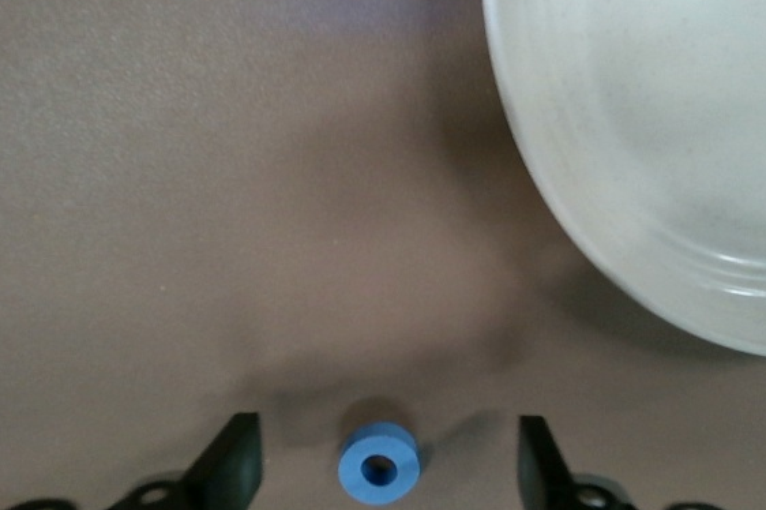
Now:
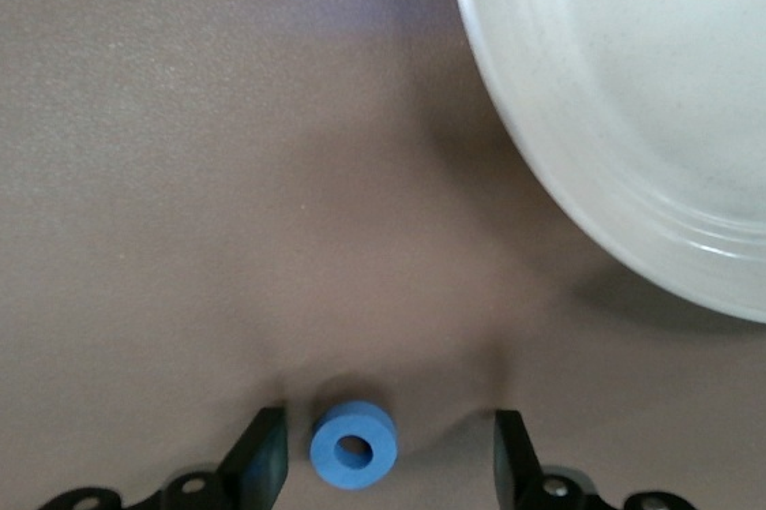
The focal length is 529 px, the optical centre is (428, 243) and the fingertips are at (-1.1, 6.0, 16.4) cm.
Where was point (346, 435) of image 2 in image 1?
[373, 455]
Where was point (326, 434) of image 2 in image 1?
[353, 454]
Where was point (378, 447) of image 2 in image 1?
[402, 466]
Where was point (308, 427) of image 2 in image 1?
[335, 447]
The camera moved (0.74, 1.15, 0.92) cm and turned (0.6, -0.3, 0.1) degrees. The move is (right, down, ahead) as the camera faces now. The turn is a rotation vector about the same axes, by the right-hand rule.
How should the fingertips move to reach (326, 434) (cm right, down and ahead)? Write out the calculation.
In image 1: (353, 454)
Lens distortion: small
Without the rotation = (353, 454) rotated by (-0.6, 0.3, -0.1) degrees = (356, 460)
Shift in x = 356 - 326 = 30 px
Pixels from centre = 356 - 428 = -72 px
Depth = (focal length * move right - pixels from centre * move ahead) / shift = (529 * 0.74 - (-72) * 0.92) / 30 = (391.46 - (-66.24)) / 30 = 457.7 / 30 = 15.3 cm
Right of the camera = (x - centre x) * depth / focal length = (326 - 428) * 15.3 / 529 = -3.0 cm
Down from the camera = (y - centre y) * depth / focal length = (434 - 243) * 15.3 / 529 = 5.5 cm
Offset = (right, down, depth) - fingertips = (-3.0, 5.5, 15.3) - (-1.1, 6.0, 16.4) = (-1.9, -0.5, -1.1) cm
If I closed now, would that point be between the fingertips? yes
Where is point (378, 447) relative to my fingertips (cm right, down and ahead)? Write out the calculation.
In image 1: (402, 466)
Lens distortion: small
Without the rotation = (402, 466) rotated by (-0.6, 0.3, -0.1) degrees = (405, 473)
Shift in x = 405 - 378 = 27 px
Pixels from centre = 405 - 428 = -23 px
Depth = (focal length * move right - pixels from centre * move ahead) / shift = (529 * 0.74 - (-23) * 0.92) / 27 = (391.46 - (-21.16)) / 27 = 412.62 / 27 = 15.3 cm
Right of the camera = (x - centre x) * depth / focal length = (378 - 428) * 15.3 / 529 = -1.4 cm
Down from the camera = (y - centre y) * depth / focal length = (447 - 243) * 15.3 / 529 = 5.9 cm
Offset = (right, down, depth) - fingertips = (-1.4, 5.9, 15.3) - (-1.1, 6.0, 16.4) = (-0.3, -0.1, -1.1) cm
If I closed now, would that point be between the fingertips? yes
